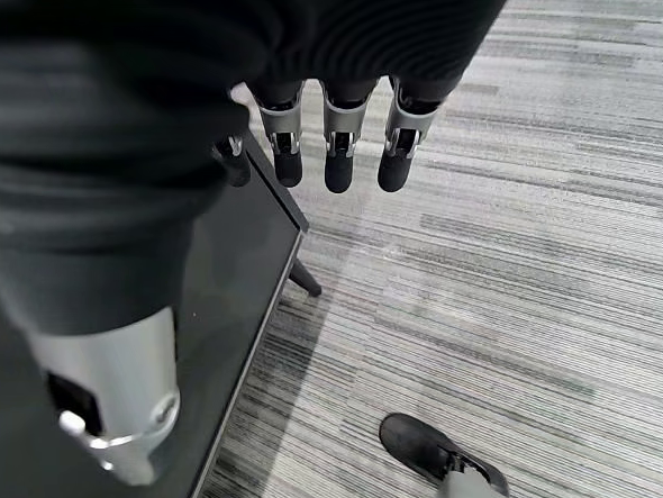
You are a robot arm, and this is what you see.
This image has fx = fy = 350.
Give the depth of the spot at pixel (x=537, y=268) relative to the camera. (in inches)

~24.3 inches

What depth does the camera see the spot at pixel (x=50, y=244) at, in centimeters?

~5.5 centimeters

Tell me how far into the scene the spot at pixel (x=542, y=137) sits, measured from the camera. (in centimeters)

~70.2 centimeters

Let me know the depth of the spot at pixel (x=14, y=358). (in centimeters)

~17.5 centimeters

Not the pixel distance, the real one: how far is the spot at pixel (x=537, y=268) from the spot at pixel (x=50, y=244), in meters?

~0.685 meters

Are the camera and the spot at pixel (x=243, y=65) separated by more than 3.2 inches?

nope

